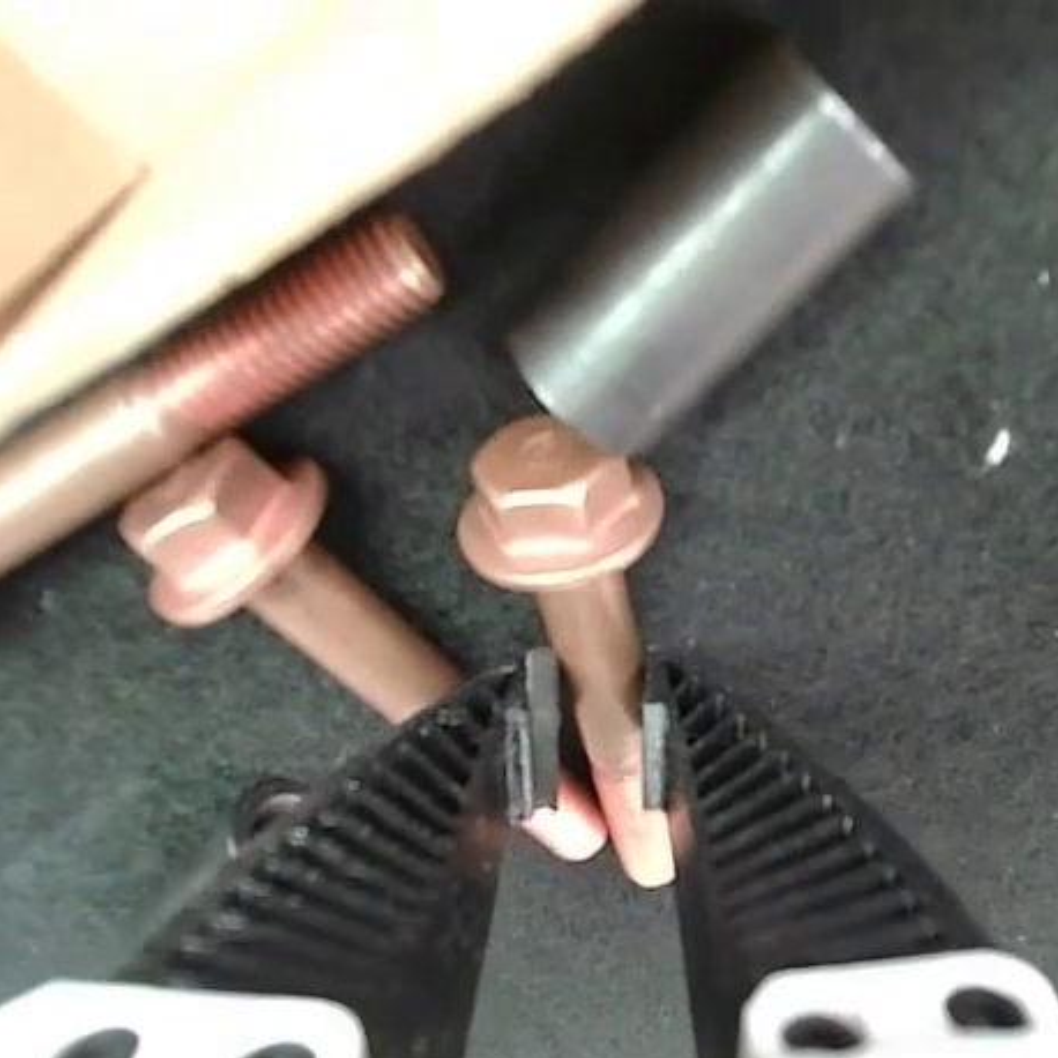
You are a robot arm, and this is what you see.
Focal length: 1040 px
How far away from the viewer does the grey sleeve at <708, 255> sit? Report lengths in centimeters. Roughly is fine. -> Approximately 9 cm.
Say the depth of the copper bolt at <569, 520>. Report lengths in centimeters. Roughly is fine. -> Roughly 10 cm.
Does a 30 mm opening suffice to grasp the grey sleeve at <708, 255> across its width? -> yes
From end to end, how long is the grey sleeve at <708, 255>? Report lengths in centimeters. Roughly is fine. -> around 4 cm
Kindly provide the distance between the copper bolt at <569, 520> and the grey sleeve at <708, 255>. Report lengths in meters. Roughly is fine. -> Around 0.03 m.
